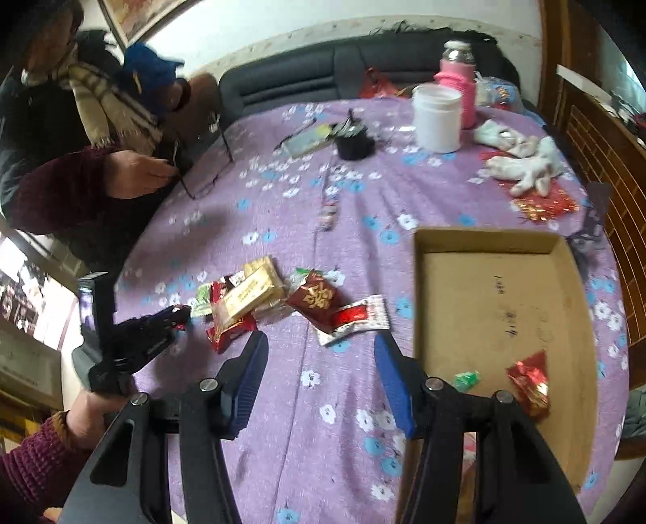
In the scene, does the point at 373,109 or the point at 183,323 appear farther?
the point at 373,109

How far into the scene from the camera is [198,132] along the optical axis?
133.8cm

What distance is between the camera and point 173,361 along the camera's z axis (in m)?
0.281

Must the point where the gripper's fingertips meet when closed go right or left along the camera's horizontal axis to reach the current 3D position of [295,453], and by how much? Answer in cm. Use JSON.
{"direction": "left", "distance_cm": 2.6}

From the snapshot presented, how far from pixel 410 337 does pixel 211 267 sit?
0.292 m

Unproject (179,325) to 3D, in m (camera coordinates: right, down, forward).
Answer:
(-0.196, 0.076, 0.299)

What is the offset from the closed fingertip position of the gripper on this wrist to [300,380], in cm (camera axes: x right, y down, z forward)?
(-2.2, 7.6, 10.7)

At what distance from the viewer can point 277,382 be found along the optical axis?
0.787ft

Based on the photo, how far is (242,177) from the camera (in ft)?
1.523

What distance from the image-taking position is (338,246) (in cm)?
30.9

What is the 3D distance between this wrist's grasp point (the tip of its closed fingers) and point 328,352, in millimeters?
126

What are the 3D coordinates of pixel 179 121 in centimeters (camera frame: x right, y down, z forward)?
(-90.0, -94.9, 117.5)

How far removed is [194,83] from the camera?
1.199 meters

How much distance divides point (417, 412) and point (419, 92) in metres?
0.428

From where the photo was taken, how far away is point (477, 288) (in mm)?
231

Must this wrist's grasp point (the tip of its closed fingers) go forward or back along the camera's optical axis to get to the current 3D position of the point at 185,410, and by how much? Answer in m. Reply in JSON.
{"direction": "back", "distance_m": 0.069}

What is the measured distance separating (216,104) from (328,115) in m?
1.420

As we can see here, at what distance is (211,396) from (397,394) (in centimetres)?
6.5

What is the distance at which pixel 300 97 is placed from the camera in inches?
47.65

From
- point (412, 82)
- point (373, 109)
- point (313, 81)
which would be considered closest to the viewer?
point (373, 109)

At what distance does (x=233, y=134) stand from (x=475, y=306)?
2.331ft

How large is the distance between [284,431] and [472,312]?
8.95 inches

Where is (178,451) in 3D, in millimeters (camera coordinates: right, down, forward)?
(-175, 223, 206)

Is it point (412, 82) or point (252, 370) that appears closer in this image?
point (252, 370)

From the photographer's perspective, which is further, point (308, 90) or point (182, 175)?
point (308, 90)

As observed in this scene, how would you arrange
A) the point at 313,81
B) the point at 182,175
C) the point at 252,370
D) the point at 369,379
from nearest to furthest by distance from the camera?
the point at 252,370 < the point at 369,379 < the point at 182,175 < the point at 313,81

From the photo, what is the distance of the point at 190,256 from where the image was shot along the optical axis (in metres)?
0.377
